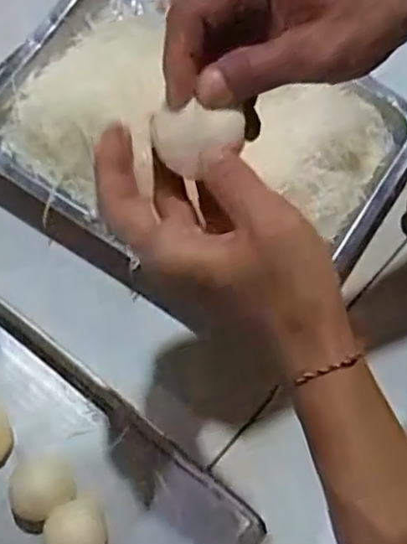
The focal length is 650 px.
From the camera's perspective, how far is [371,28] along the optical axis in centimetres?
29.4

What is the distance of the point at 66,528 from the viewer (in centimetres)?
45.0

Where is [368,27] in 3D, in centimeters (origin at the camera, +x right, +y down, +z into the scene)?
(7.5, -11.1, 29.4)

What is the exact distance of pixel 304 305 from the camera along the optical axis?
28.1 cm

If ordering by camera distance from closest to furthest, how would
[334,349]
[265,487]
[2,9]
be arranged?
[334,349], [265,487], [2,9]

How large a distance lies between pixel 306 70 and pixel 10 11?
560 millimetres

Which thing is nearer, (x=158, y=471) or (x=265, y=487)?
(x=158, y=471)

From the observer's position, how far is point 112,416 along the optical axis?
0.49 m

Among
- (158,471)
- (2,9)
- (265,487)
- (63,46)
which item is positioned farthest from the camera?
(2,9)

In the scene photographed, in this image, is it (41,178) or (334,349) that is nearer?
(334,349)

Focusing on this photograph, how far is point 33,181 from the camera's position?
1.820 ft

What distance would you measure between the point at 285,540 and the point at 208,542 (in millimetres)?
95

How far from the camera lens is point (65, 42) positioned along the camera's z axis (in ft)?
1.99

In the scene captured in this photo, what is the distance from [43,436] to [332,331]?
27.6cm

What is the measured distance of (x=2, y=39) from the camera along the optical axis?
0.77 metres

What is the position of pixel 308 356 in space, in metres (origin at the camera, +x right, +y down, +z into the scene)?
(0.046, 0.037, 0.279)

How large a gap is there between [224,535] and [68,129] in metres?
0.35

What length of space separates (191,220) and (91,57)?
0.34 meters

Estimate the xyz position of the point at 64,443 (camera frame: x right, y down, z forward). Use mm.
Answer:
(-101, 125, 470)

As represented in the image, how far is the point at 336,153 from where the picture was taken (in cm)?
54.7

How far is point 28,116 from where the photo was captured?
58.5cm

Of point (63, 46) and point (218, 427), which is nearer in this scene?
point (218, 427)

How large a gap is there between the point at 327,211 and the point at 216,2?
27.4 centimetres
